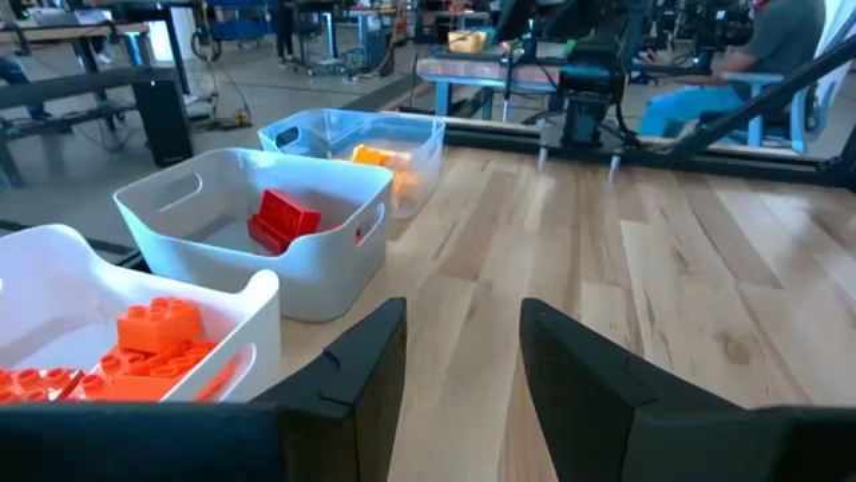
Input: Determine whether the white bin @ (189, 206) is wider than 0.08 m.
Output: yes
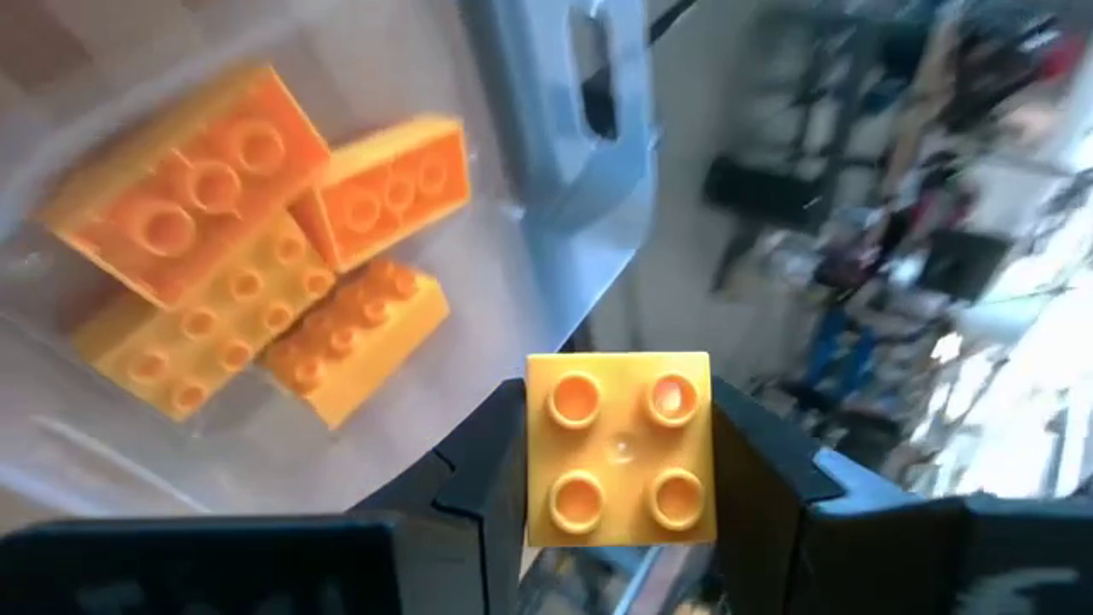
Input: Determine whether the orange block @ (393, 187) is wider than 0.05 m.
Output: no
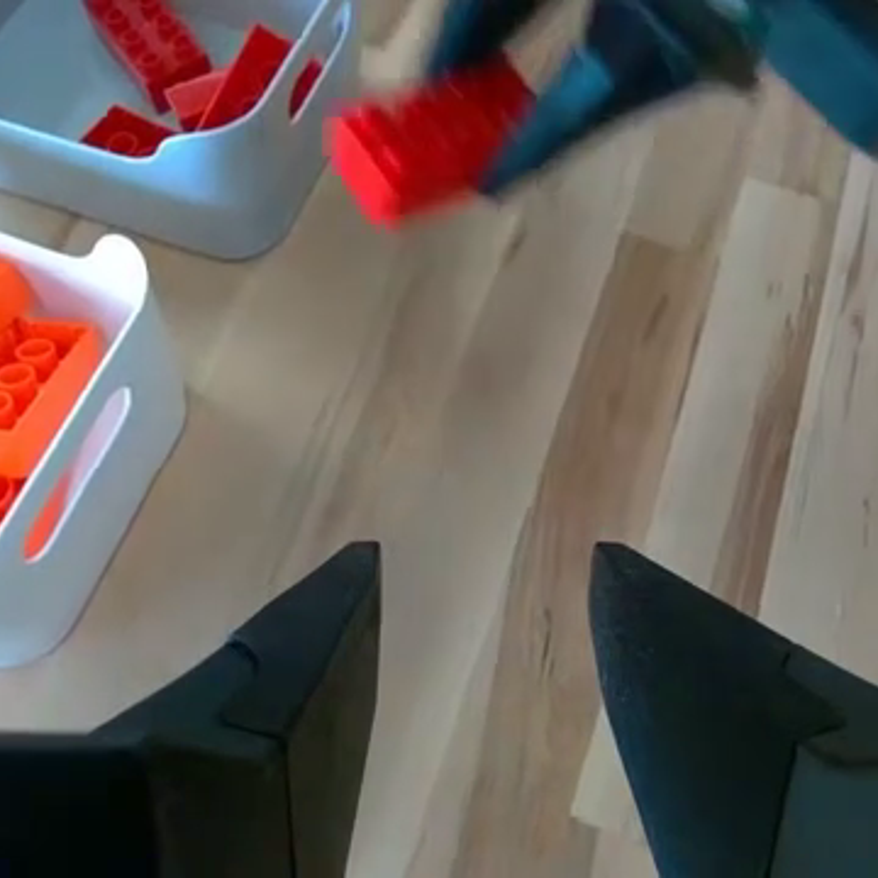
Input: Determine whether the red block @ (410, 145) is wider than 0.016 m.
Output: yes
